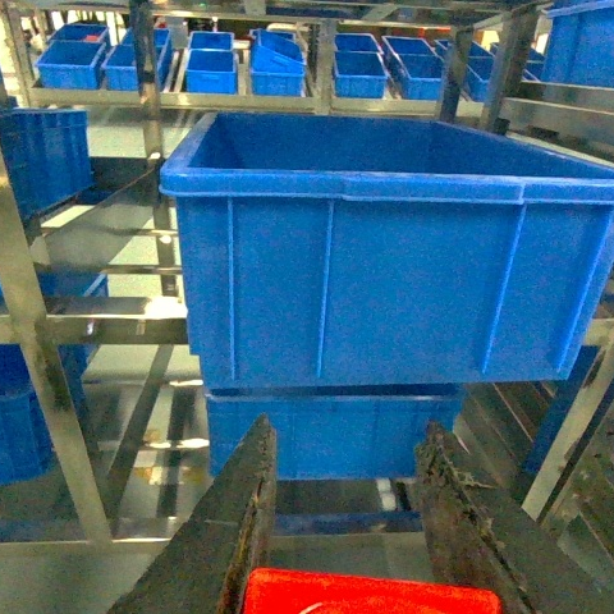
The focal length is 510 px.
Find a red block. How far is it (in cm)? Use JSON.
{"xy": [278, 591], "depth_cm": 6.7}
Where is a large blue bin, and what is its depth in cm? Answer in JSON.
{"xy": [606, 44], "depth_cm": 91.7}
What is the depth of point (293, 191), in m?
0.32
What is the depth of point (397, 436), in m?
0.85
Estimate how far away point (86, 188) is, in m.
1.10
